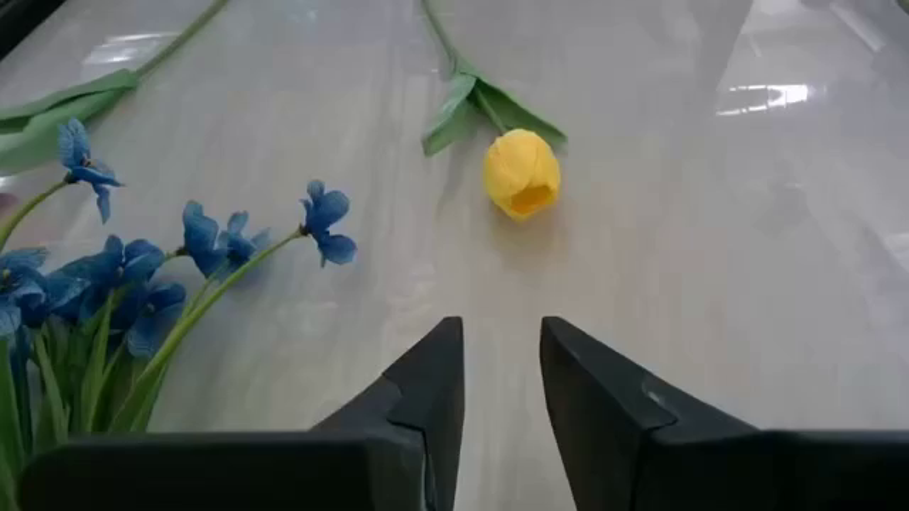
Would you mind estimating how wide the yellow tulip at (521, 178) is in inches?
1.2 in
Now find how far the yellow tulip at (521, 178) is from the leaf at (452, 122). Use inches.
3.5 in
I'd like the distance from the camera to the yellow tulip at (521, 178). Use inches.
7.4 in
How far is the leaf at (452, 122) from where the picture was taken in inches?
10.2 in
